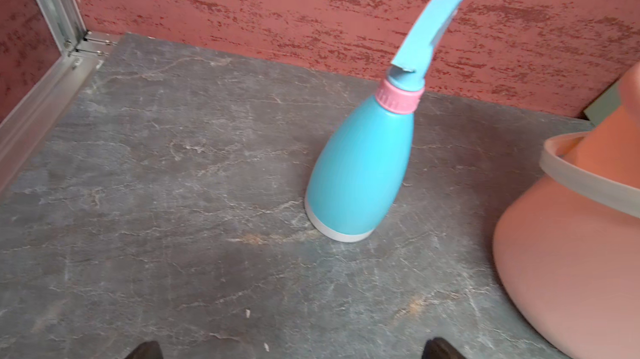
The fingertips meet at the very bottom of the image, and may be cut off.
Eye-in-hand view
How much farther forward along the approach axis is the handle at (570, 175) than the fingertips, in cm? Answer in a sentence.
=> The remaining forward travel before the fingers are even with the handle at (570, 175) is 11.5 cm.
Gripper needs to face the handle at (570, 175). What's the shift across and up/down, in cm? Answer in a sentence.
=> The alignment correction needed for the handle at (570, 175) in the end effector's frame is 19.0 cm to the right and 1.0 cm up.
